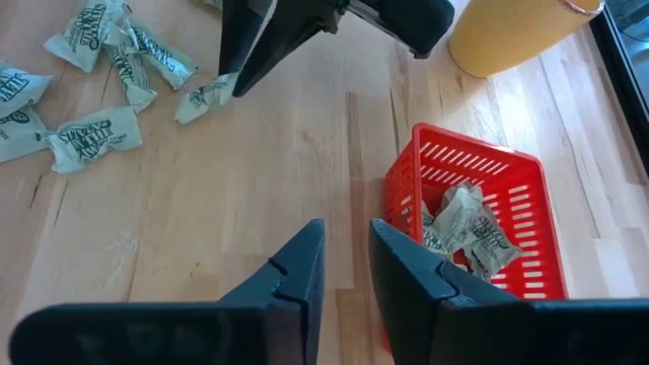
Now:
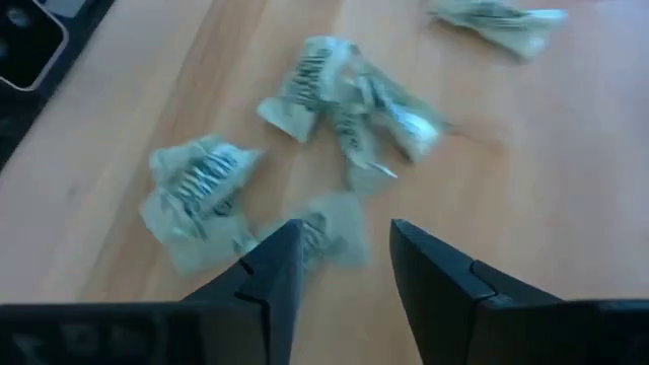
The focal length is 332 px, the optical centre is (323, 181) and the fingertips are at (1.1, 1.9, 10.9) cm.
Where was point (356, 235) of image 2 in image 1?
[133, 130]
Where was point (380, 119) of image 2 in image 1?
[148, 59]
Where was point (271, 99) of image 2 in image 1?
[57, 38]
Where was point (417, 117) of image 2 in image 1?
[175, 60]
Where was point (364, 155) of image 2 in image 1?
[138, 83]
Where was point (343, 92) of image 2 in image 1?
[118, 38]
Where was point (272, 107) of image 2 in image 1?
[58, 45]
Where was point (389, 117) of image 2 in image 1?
[154, 58]
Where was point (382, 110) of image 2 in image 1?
[148, 53]
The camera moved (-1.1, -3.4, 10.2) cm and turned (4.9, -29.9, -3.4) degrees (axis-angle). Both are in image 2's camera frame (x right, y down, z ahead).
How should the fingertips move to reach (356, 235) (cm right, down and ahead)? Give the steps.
In image 1: (133, 130)
Lens distortion: small
Corrected for the turn = (133, 130) rotated by (-4.9, 29.9, 3.4) degrees = (326, 159)
Shift in y = 159 − 235 = -76 px
Pixels from centre = 159 − 181 = -22 px
Depth = (focal length × move down − pixels from centre × move ahead) ÷ shift = (332 × (-3.4) − (-22) × 10.2) ÷ (-76) = (-1128.8 − (-224.4)) ÷ (-76) = -904.4 ÷ (-76) = 11.9 cm
Right of the camera = (x − centre x) × depth ÷ focal length = (356 − 323) × 11.9 ÷ 332 = 1.2 cm
Down from the camera = (y − centre y) × depth ÷ focal length = (235 − 181) × 11.9 ÷ 332 = 1.9 cm
From the fingertips = (right, down, depth) − fingertips = (1.2, 1.9, 11.9) − (1.1, 1.9, 10.9) = (0.1, 0.0, 1.0) cm
Between the fingers? maybe
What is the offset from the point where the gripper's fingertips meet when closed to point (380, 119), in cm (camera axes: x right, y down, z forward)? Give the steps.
In image 1: (148, 59)
Lens distortion: small, but the point shifts too little to triangulate reliably
Depth by eye ≈ 13.0 cm
Right of the camera = (x − centre x) × depth ÷ focal length = (380 − 323) × 13.0 ÷ 332 = 2.2 cm
Down from the camera = (y − centre y) × depth ÷ focal length = (119 − 181) × 13.0 ÷ 332 = -2.4 cm
From the fingertips = (right, down, depth) − fingertips = (2.2, -2.4, 13.0) − (1.1, 1.9, 10.9) = (1.1, -4.3, 2.1) cm
Between the fingers? no
